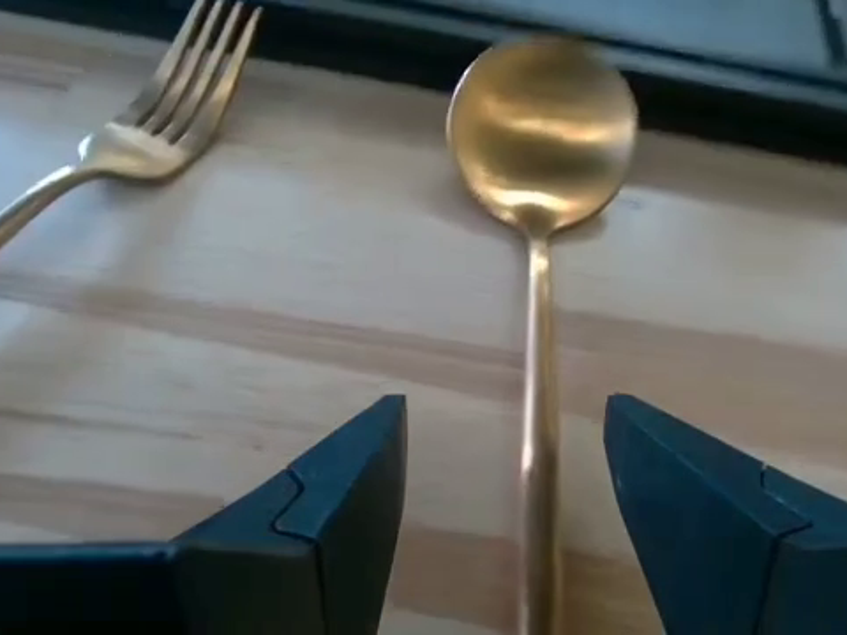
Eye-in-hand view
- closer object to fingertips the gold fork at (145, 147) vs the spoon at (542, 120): The spoon
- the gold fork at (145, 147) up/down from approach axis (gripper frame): 0.046 m up
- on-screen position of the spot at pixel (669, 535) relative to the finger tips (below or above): Below
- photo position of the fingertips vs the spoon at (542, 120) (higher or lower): Lower
